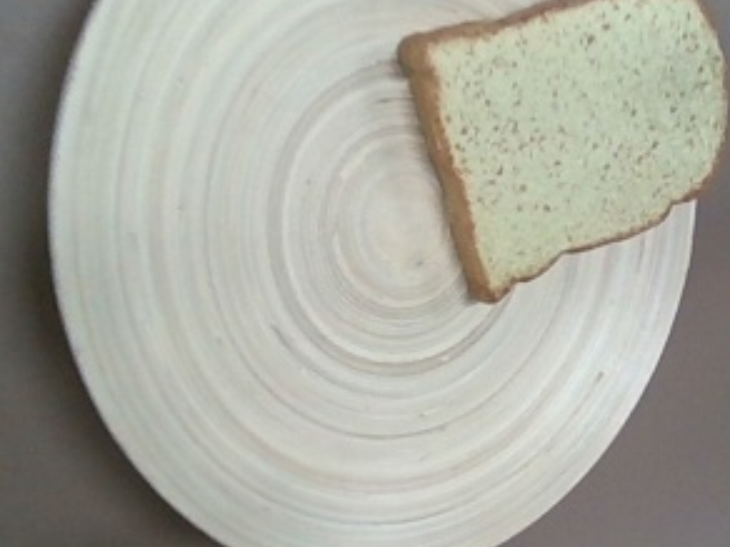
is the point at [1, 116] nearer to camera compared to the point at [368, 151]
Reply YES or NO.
YES

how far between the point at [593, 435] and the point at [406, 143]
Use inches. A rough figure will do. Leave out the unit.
7

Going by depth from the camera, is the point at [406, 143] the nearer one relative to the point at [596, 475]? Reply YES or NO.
YES

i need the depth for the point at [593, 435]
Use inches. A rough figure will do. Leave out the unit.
18

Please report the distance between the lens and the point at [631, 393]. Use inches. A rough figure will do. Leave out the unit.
18

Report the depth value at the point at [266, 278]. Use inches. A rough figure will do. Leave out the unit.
15

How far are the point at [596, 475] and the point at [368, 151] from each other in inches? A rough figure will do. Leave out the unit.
9

